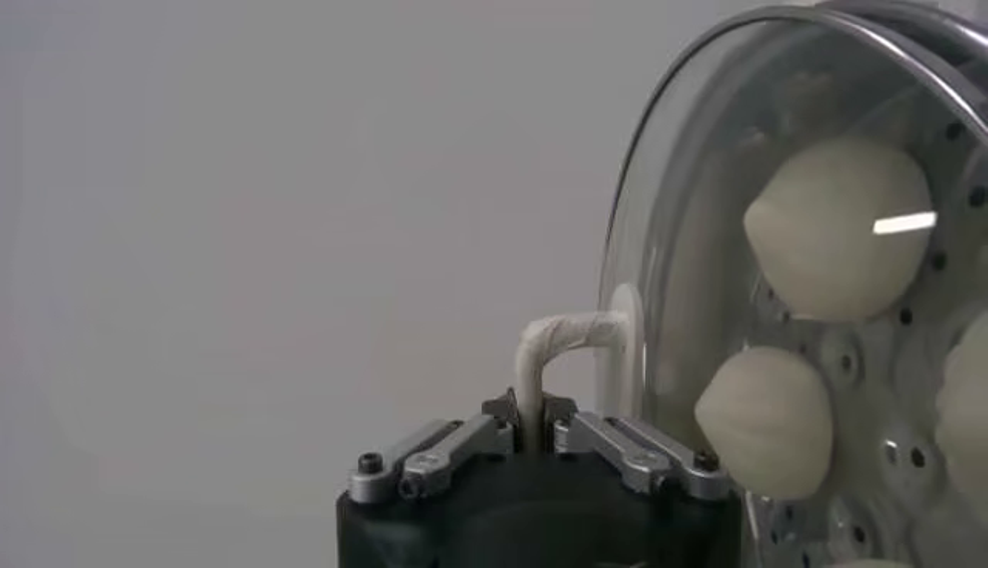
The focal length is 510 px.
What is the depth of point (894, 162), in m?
0.189
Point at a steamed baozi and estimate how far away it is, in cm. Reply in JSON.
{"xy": [835, 226], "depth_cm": 18.9}
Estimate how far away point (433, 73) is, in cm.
53.7
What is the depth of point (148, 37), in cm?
50.4
